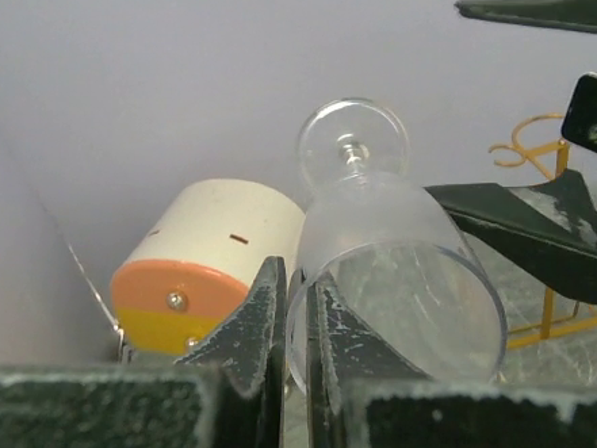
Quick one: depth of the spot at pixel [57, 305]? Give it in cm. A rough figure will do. 70 cm.
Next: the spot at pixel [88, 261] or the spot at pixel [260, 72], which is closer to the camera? The spot at pixel [260, 72].
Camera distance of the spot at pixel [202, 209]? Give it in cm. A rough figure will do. 65 cm.
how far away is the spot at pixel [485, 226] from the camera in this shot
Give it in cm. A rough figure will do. 20 cm.
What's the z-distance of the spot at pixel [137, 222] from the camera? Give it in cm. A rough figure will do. 79 cm.
